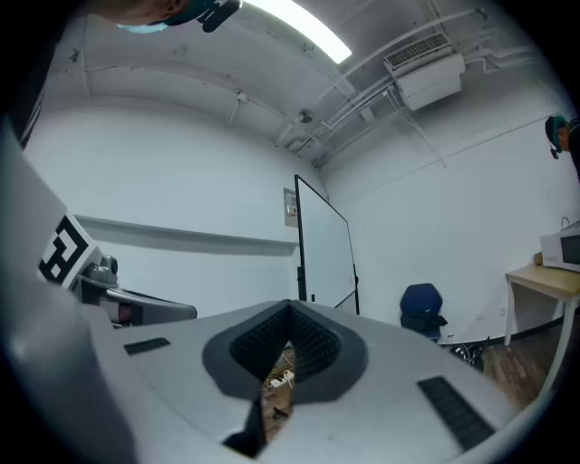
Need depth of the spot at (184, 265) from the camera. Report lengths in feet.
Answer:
3 feet
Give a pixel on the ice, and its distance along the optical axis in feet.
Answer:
Not in view
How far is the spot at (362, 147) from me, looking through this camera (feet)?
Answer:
6 feet
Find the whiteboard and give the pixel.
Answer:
(327, 254)
